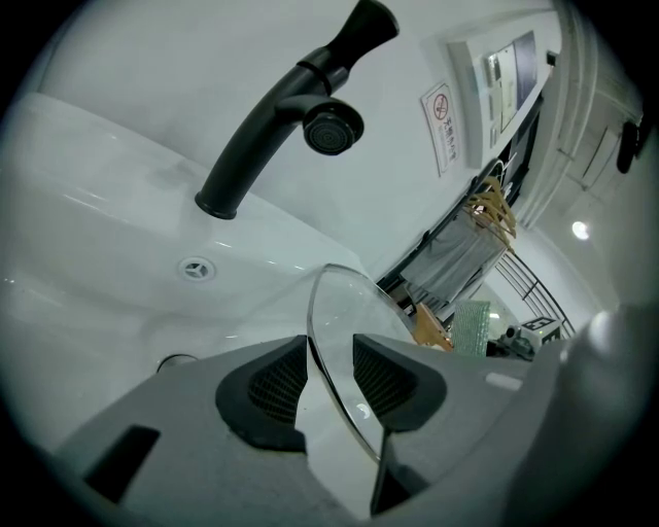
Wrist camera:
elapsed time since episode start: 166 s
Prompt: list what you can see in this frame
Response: A black faucet, a white sink, a clear glass-like item held in the gripper, a no-smoking sign, wooden hangers, grey cloth and a black railing.

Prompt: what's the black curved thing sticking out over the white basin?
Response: A black faucet

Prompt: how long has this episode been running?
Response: It has been running for 166 s.

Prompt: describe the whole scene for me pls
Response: A gripper is holding a clear, curved-edge item over a glossy white sink with a black faucet. Behind it is a white wall with a no-smoking sign, and off to the right there are hangers, hanging grey fabric and a black railing. The view is tilted, with dark rounded corners from the wide lens.

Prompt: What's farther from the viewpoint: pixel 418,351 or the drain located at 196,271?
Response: The drain located at 196,271.

